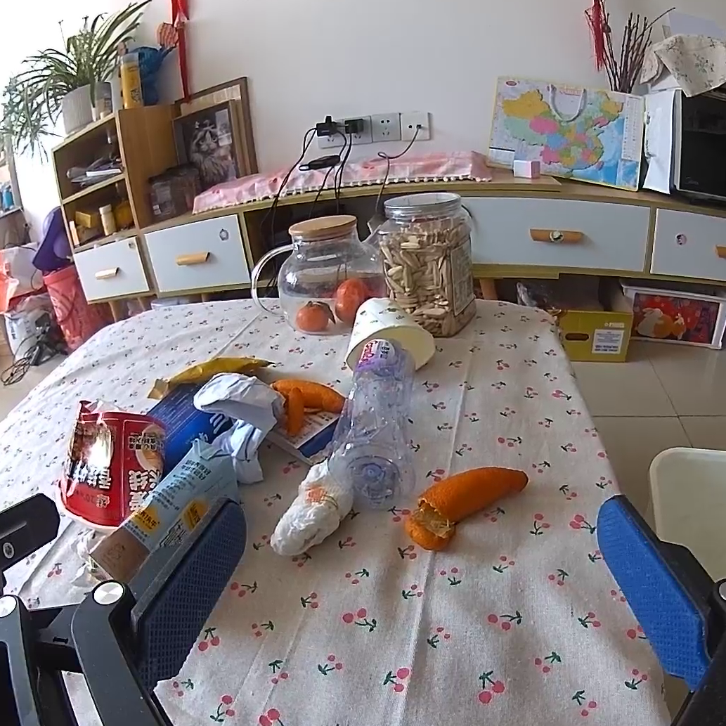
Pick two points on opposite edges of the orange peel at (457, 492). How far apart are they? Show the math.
Real size ~ 3.0 cm
Endpoints: (446, 477), (474, 515)
Size in pixels = sqrt((474 - 446)**2 + (515 - 477)**2) = 47 px
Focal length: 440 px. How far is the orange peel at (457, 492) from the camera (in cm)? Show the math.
Depth = focal length * real size / size in pixels = 440 * 3.0 / 47 = 28.1 cm
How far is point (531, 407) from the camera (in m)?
0.37
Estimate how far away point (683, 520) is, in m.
0.41
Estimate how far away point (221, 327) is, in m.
0.55
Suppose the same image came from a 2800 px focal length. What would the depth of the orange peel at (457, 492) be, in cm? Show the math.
Depth = focal length * real size / size in pixels = 2800 * 3.0 / 47 = 178.7 cm
